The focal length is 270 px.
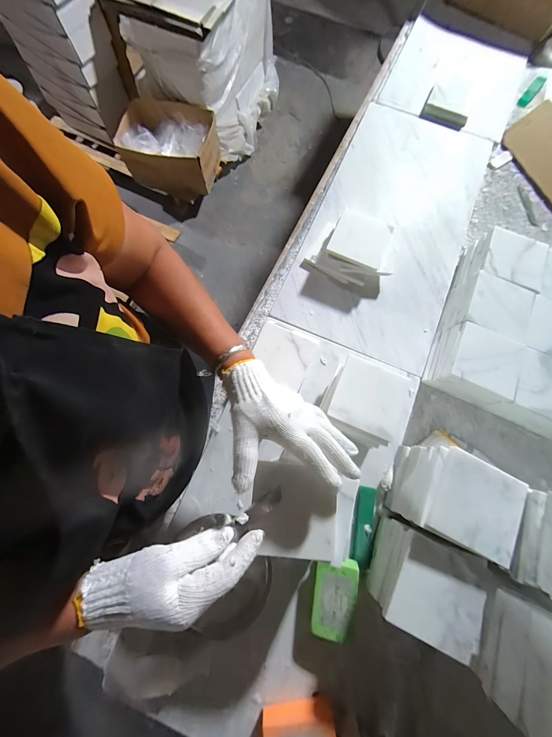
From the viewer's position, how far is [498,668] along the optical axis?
279 mm

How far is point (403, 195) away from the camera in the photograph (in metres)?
0.568

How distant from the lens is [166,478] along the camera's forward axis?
12.56 inches

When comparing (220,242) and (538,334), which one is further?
(220,242)

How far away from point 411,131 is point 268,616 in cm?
98.6

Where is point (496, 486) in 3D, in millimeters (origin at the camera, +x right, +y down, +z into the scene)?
(266, 143, 320)

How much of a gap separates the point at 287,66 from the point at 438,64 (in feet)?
5.068

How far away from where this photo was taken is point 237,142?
1451 mm

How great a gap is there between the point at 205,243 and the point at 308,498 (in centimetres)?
151.8

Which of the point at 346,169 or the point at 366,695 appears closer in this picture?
the point at 366,695

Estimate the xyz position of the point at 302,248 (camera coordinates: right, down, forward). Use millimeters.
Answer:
(56, -251, 554)

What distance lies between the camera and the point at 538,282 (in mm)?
449

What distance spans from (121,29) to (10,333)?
6.271 feet

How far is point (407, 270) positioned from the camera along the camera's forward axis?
1.732 ft

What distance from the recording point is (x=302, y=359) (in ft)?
1.516

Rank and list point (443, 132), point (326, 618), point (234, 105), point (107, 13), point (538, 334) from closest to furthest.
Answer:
point (326, 618), point (538, 334), point (443, 132), point (107, 13), point (234, 105)

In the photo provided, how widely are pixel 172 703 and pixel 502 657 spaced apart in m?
0.421

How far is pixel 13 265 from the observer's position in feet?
0.482

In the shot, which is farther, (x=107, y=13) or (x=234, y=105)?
(x=234, y=105)

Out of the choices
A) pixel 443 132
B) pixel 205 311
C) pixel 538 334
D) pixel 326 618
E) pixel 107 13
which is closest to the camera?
pixel 205 311

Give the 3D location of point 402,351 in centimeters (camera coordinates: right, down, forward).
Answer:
(23.5, -3.1, 49.4)

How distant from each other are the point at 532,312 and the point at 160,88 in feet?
5.798

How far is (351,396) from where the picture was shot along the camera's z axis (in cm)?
39.8
